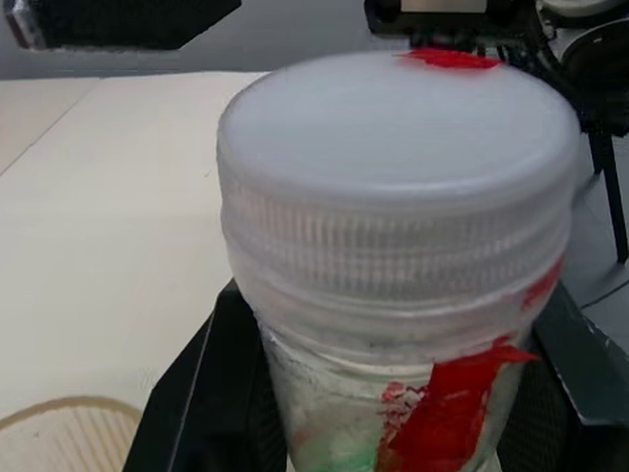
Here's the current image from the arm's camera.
<question>What's the range from the camera to the point at (x=212, y=381)?
A) 6.1 cm
B) 12.0 cm</question>
<answer>A</answer>
<question>What distance is the point at (x=373, y=372) from the camera at?
A) 7.9 cm
B) 11.5 cm
C) 5.5 cm</question>
<answer>C</answer>
<question>What's the range from the camera to the point at (x=534, y=370)?
A) 6.2 cm
B) 9.4 cm
C) 14.3 cm</question>
<answer>A</answer>
<question>How far off is the point at (x=218, y=368) from whoever took this picture?
A) 6.2 cm
B) 3.8 cm
C) 10.1 cm</question>
<answer>A</answer>
